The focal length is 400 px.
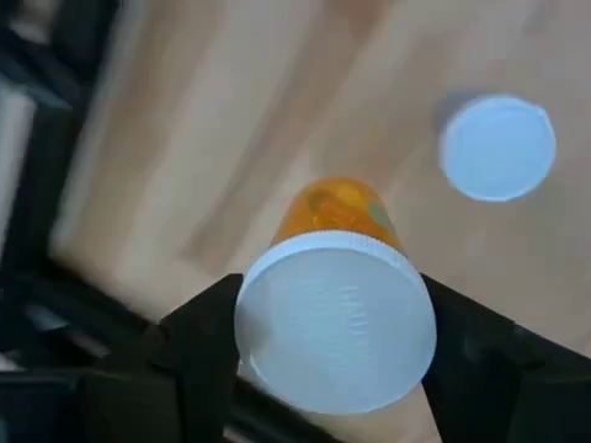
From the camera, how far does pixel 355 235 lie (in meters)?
0.09

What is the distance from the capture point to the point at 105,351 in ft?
0.74

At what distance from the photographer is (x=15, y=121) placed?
0.19 m

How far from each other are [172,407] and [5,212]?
0.665ft

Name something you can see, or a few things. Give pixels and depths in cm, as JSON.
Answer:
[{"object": "amber bottle", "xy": [335, 313], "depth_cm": 8.9}]

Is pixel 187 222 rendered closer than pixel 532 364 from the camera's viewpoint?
No

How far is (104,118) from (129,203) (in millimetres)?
44

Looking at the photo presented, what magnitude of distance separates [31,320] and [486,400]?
0.830 ft

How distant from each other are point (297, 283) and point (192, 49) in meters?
0.13

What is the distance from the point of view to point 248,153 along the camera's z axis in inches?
7.14

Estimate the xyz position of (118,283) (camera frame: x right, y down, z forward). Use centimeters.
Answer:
(-10.3, 3.6, 23.0)

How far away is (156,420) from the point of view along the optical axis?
0.06m

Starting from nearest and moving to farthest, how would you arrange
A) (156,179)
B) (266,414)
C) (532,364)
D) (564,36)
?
(532,364) → (564,36) → (156,179) → (266,414)

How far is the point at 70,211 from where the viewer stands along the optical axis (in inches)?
8.59

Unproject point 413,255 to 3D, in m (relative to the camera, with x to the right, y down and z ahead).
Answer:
(0.053, 0.015, 0.181)

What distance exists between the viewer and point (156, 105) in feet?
0.60

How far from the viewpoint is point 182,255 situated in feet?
0.69

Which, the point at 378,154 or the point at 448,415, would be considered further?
the point at 378,154
